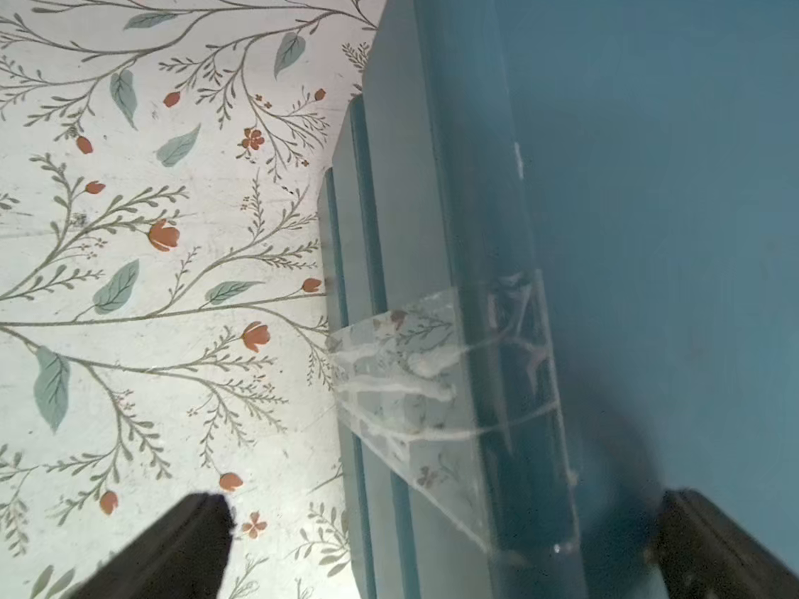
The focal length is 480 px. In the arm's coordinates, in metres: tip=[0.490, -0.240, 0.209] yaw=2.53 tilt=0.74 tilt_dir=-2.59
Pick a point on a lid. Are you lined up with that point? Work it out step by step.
Lid: at (726, 232)
Going straight down, the gripper lands at: (454, 517)
Offset right in the image ≈ 0.064 m
Offset up in the image ≈ 0.057 m
Image right, in the arm's axes = (cos(yaw), sin(yaw)) = (cos(2.53), sin(2.53)) = (-0.819, 0.574)
Image up, in the arm's axes = (-sin(yaw), cos(yaw)) = (-0.574, -0.819)
Move = offset right · image right + offset up · image up = 0.064 · (-0.819, 0.574) + 0.057 · (-0.574, -0.819) = (-0.085, -0.010) m
Goal = tip + move = (0.490, -0.240) + (-0.085, -0.010) = (0.405, -0.250) m
Length of the move = √((-0.085)² + (-0.010)²) = 0.086 m
Lined up (within 0.02 m)? 0.086 ≥ 0.02, so no
